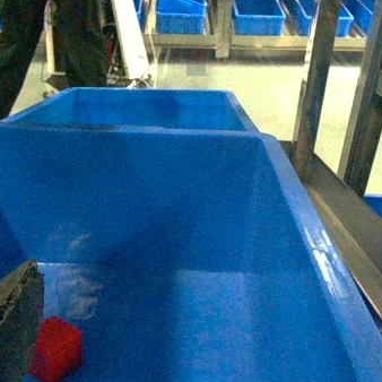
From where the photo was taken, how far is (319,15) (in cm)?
81.9

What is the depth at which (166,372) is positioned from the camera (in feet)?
1.29

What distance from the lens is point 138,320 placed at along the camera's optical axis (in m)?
0.46

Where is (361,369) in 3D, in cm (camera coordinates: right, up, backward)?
(6.6, -6.9, -17.6)

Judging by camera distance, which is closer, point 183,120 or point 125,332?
point 125,332

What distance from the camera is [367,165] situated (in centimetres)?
90.0

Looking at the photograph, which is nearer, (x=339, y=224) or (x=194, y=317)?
(x=194, y=317)

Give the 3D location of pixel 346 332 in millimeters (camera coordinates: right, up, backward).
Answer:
(66, -61, -195)

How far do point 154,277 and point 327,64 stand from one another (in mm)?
560

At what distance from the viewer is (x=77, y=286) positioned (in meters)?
0.50

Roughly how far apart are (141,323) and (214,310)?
7.6 cm

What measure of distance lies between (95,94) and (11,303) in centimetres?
87.2

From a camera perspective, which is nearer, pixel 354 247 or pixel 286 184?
pixel 286 184

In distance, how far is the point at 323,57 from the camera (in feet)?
2.80

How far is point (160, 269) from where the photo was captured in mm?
538

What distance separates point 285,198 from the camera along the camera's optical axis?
331 mm

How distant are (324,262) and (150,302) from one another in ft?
0.90

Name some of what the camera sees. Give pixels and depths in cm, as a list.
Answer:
- crate (313, 236): 27.3 cm
- block (57, 349): 36.4 cm
